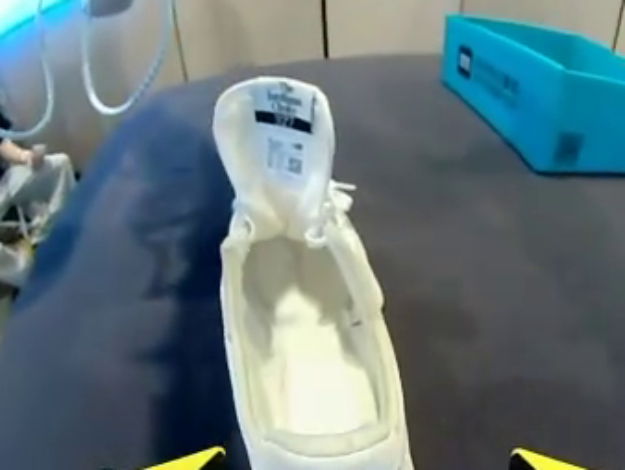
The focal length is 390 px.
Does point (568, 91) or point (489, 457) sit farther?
point (568, 91)

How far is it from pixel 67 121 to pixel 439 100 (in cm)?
197.9

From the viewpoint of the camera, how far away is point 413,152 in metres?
0.470

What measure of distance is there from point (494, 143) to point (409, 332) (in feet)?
1.123

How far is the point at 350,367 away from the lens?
0.782 feet

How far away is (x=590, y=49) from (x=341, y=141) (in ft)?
1.834

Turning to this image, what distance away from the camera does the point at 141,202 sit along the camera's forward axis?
454 millimetres

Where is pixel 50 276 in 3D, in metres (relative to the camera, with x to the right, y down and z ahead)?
(-0.305, 0.030, 0.377)

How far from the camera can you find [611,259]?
300mm

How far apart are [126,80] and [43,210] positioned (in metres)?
0.741

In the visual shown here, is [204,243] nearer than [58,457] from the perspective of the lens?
No

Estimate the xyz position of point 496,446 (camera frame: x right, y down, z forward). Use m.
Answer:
(0.111, 0.127, 0.192)

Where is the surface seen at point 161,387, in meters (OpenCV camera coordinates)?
(-0.114, 0.105, 0.255)

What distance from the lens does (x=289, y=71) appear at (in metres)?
0.812

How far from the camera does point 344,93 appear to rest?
2.160 ft

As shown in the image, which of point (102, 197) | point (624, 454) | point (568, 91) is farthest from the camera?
point (102, 197)

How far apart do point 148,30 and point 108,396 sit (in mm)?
1851

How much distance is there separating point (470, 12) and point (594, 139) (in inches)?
62.16

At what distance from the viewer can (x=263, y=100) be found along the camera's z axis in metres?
0.204

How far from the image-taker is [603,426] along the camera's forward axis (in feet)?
0.603

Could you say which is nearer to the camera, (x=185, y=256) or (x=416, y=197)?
(x=185, y=256)

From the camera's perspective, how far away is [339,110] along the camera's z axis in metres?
0.596

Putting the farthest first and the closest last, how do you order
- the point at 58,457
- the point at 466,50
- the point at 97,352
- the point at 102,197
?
the point at 466,50, the point at 102,197, the point at 97,352, the point at 58,457
